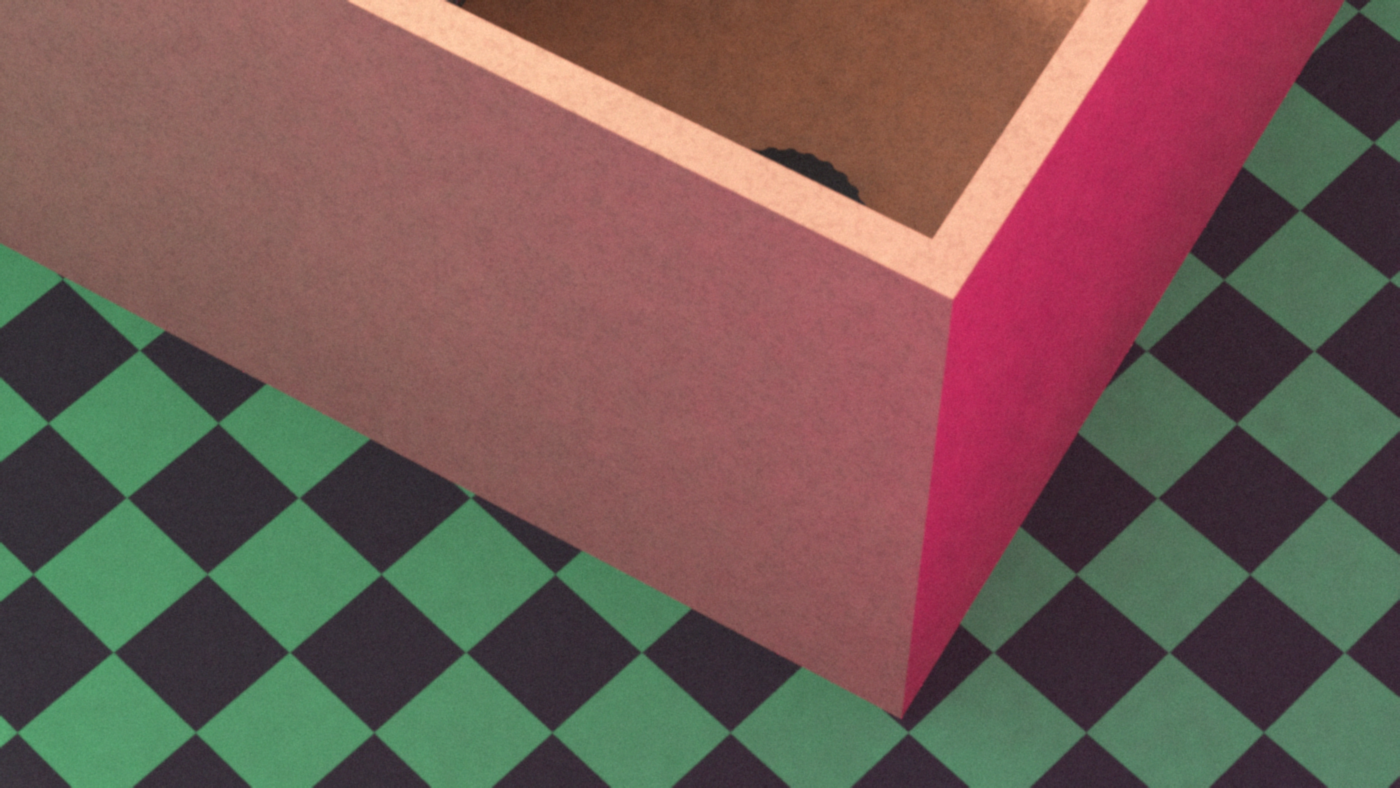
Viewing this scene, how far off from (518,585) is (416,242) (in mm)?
101

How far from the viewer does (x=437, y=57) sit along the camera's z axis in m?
0.667

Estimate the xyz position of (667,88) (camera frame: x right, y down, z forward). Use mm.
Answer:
(-8, -72, 862)

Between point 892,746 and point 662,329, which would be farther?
point 892,746

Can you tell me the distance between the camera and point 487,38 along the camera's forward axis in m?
0.665

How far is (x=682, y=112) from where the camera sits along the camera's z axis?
85.9 cm

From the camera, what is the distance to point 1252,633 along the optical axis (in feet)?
2.608

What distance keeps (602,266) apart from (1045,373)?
10.6 centimetres

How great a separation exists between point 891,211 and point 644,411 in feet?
0.432

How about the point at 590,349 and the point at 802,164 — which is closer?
the point at 590,349

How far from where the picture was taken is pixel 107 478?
0.812 meters

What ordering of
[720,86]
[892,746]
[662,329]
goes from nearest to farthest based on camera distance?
[662,329]
[892,746]
[720,86]

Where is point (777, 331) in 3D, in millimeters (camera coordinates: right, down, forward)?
(14, -12, 680)

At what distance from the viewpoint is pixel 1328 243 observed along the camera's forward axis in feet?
2.774

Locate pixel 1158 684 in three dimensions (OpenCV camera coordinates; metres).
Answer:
(0.098, 0.062, 0.789)

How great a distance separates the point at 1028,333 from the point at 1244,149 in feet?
0.505

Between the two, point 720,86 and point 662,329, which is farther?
point 720,86

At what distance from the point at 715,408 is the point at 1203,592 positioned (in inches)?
5.53

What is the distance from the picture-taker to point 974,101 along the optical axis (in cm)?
86.1

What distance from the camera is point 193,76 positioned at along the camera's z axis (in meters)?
0.725

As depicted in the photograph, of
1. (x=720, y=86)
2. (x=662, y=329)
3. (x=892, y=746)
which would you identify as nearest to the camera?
(x=662, y=329)

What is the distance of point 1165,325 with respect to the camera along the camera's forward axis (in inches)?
32.83

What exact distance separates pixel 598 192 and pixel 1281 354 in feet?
0.715
